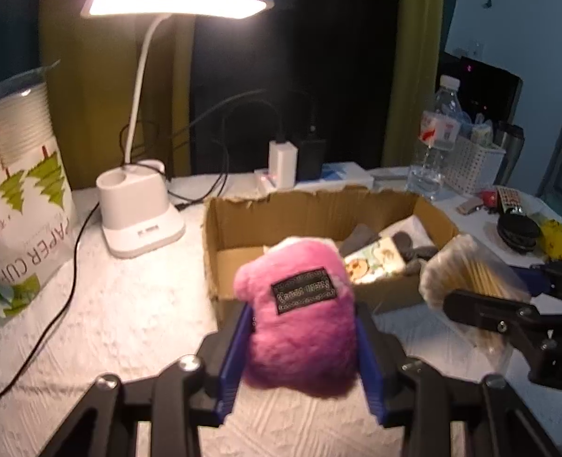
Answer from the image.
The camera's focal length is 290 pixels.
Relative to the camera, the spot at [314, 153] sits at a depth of 40.2 cm.
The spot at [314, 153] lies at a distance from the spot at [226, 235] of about 18.5 cm.
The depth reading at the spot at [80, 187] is 41.4 cm.
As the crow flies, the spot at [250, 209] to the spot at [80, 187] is 35.0 cm.
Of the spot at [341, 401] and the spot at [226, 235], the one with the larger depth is the spot at [226, 235].
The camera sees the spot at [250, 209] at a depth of 29.7 cm.
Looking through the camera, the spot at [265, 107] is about 77.1 cm away.
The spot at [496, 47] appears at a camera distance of 127.0 cm.
